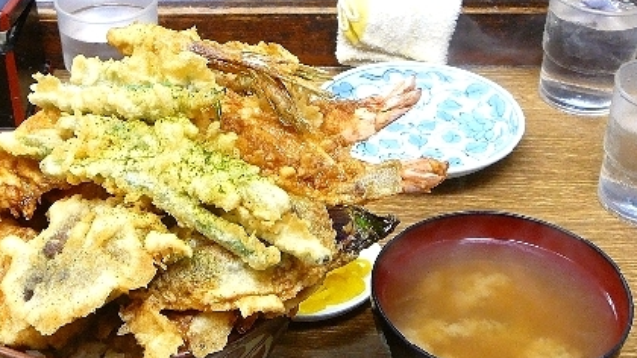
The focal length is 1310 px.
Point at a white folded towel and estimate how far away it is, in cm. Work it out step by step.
Position in the image: (396, 25)
Edge pixels: (338, 31), (458, 17)
Span in pixels = sqrt((458 - 338)^2 + (31 - 17)^2) = 121 px
Physical span: about 8.2 cm
Distance = focal length * physical span / span in pixels = 1310 * 8.2 / 121 = 88.8 cm
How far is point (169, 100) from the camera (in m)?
0.604
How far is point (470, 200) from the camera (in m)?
0.794
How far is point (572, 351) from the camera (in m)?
0.629
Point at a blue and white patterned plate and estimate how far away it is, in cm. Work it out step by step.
Position in the image: (437, 116)
Edge pixels: (326, 87), (522, 135)
Span in pixels = sqrt((522 - 326)^2 + (135 - 87)^2) = 202 px
Physical span: about 13.1 cm
Distance = focal length * physical span / span in pixels = 1310 * 13.1 / 202 = 85.0 cm
